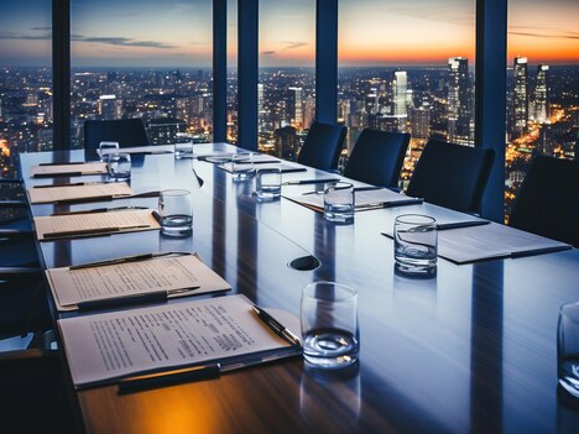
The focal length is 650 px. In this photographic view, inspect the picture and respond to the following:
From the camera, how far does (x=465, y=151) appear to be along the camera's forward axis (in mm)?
2927

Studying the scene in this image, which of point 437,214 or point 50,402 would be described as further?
point 437,214

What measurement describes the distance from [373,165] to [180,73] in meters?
3.67

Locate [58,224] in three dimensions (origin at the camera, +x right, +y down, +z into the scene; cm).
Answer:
(-77, 2, 211)

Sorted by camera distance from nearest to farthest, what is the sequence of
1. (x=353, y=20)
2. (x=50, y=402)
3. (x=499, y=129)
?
(x=50, y=402)
(x=499, y=129)
(x=353, y=20)

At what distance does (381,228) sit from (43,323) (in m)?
1.20

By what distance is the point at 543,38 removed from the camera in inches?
146

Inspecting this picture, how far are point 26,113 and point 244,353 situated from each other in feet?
17.7

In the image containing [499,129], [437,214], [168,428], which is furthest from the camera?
[499,129]

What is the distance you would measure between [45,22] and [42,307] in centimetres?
425

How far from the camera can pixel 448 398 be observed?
3.19 feet

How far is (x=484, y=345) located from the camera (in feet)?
3.85

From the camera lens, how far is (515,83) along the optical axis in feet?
12.9

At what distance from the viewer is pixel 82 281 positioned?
4.91ft

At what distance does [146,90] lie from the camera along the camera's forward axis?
6484 mm

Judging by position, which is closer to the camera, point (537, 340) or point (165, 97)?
point (537, 340)

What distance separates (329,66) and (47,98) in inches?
102

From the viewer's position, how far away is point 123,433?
33.9 inches

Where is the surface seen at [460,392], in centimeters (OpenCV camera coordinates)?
(26, 26, 99)

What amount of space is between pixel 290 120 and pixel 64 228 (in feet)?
14.3

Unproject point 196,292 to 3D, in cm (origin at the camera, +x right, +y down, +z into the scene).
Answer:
(-21, 17, 142)

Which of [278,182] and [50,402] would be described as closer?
[50,402]

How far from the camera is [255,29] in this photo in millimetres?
6518
